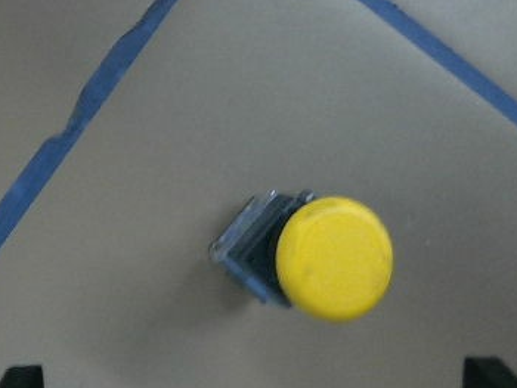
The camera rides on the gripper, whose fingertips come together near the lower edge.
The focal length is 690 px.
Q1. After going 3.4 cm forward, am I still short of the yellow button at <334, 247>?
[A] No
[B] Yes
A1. B

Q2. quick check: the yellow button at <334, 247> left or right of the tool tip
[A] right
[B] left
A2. A

